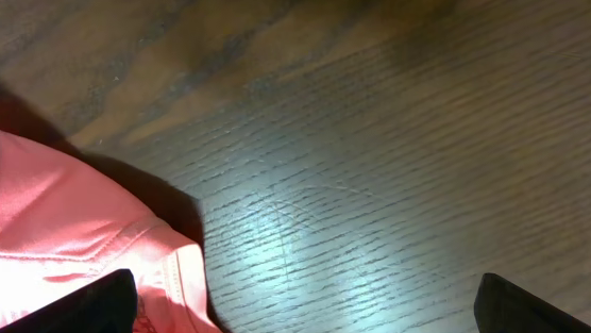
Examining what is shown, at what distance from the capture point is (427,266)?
6.68 inches

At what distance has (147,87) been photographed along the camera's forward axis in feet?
0.488

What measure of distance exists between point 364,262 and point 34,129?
16.6 centimetres

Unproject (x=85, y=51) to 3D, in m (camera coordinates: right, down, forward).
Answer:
(-0.087, -0.048, 0.145)

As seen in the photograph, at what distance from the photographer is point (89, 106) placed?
6.02 inches

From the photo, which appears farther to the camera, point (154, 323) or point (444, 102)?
point (154, 323)

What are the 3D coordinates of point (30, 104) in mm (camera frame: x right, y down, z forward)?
(-117, -27, 154)

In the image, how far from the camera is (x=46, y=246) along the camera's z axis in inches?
5.40

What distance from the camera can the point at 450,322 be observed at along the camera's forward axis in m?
0.180

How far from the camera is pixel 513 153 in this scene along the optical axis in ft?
0.490

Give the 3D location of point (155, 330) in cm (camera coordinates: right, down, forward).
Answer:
(-7.5, 8.8, 18.4)

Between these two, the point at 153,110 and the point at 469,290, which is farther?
the point at 469,290

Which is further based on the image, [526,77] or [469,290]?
[469,290]

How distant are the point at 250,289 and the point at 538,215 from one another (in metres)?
0.146

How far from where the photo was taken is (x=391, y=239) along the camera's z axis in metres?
0.166

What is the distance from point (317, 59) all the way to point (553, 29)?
9.4 centimetres

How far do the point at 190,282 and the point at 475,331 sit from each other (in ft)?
0.506

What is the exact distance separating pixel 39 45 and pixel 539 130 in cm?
21.4

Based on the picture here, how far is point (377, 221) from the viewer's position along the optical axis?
0.535 ft

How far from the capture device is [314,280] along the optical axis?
175 millimetres

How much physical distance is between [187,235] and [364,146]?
9.6cm
